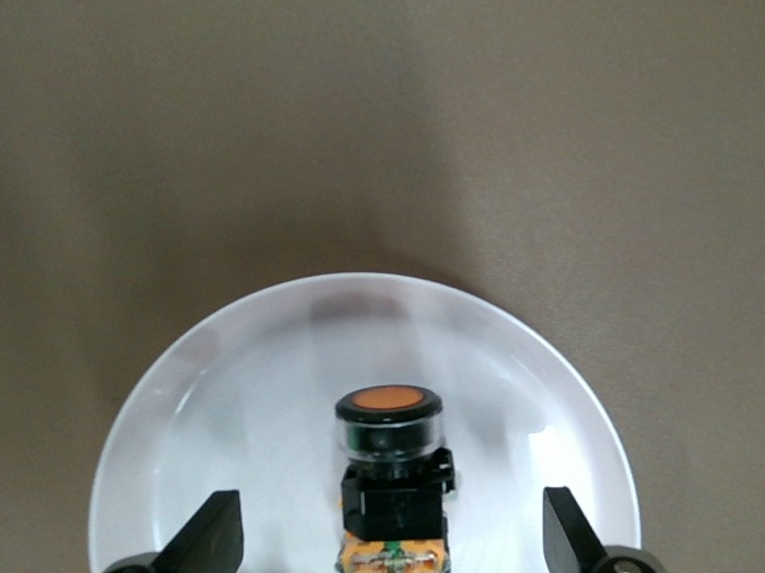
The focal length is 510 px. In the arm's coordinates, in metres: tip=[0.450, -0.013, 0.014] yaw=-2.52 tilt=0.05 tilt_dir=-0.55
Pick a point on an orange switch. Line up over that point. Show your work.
Orange switch: pixel (387, 501)
Where the gripper would land: (392, 496)
Error right in the picture ≈ 0.000 m
Error up in the picture ≈ 0.003 m
Picture right, in the arm's axes = (cos(yaw), sin(yaw)) = (cos(-2.52), sin(-2.52)) = (-0.813, -0.582)
Picture up, in the arm's axes = (-sin(yaw), cos(yaw)) = (0.582, -0.813)
Move = error right × picture right + error up × picture up = 0.000 × (-0.813, -0.582) + 0.003 × (0.582, -0.813) = (0.002, -0.002) m
Target = tip + move = (0.450, -0.013) + (0.002, -0.002) = (0.452, -0.015) m
Length of the move = √(0.002² + (-0.002)²) = 0.003 m
Lined up to begin with (within 0.02 m)? 0.003 < 0.02, so yes
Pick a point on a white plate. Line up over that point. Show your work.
White plate: pixel (198, 403)
Where the gripper would land: (392, 496)
Error right in the picture ≈ -0.069 m
Error up in the picture ≈ 0.027 m
Picture right, in the arm's axes = (cos(yaw), sin(yaw)) = (cos(-2.52), sin(-2.52)) = (-0.813, -0.582)
Picture up, in the arm's axes = (-sin(yaw), cos(yaw)) = (0.582, -0.813)
Move = error right × picture right + error up × picture up = -0.069 × (-0.813, -0.582) + 0.027 × (0.582, -0.813) = (0.072, 0.018) m
Target = tip + move = (0.450, -0.013) + (0.072, 0.018) = (0.522, 0.005) m
Length of the move = √(0.072² + 0.018²) = 0.074 m
Lined up to begin with (within 0.02 m)? 0.074 ≥ 0.02, so no
